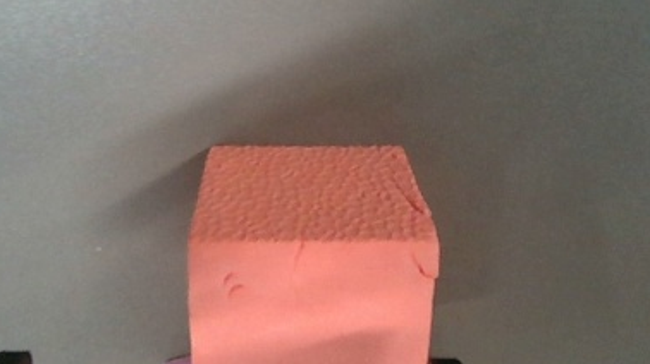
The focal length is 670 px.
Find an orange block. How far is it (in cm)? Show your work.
Pixel: (313, 241)
Edges: (190, 296), (432, 296)
Size in the image = 432 - 190 = 242 px
Real size ≈ 5.8 cm
Depth = focal length × real size / size in the image = 670 × 5.8 / 242 = 16.1 cm
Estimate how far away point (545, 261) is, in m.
0.222
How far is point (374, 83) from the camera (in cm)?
20.1
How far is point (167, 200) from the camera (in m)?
0.216
